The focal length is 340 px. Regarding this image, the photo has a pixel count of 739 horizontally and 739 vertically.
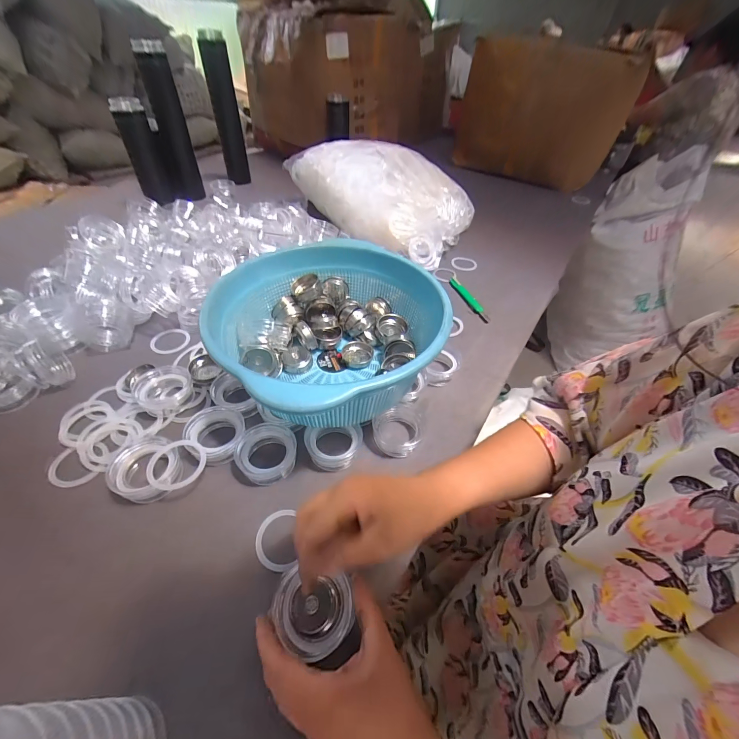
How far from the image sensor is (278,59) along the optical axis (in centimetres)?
100.4

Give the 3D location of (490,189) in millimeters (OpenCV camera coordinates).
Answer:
(445, -660, 1230)

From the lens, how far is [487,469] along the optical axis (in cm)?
27.8

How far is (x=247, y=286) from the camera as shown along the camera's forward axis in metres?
0.449

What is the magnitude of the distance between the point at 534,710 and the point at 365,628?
12.7cm

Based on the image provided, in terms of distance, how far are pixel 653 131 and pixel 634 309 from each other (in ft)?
4.278

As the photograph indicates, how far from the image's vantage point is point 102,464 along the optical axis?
1.288 ft

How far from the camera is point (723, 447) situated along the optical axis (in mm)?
184

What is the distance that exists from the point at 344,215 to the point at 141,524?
2.313 feet

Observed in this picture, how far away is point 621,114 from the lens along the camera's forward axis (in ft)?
3.745

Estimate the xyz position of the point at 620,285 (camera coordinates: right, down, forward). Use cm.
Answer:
(94.7, -31.5, 126.6)

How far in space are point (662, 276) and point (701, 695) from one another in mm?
1513

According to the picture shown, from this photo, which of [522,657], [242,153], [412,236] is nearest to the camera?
[522,657]

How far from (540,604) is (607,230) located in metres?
1.330

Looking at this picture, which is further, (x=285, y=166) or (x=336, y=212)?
(x=285, y=166)

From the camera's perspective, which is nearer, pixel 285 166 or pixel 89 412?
pixel 89 412

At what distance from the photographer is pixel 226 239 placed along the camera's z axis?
26.64 inches

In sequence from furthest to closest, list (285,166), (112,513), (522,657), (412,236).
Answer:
(285,166)
(412,236)
(112,513)
(522,657)

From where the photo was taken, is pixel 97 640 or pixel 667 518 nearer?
pixel 667 518

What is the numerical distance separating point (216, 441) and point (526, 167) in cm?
138.1

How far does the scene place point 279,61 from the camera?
1.007m

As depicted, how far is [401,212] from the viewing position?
2.408 feet

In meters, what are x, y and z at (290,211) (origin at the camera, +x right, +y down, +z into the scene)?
(-0.182, -0.364, 0.772)
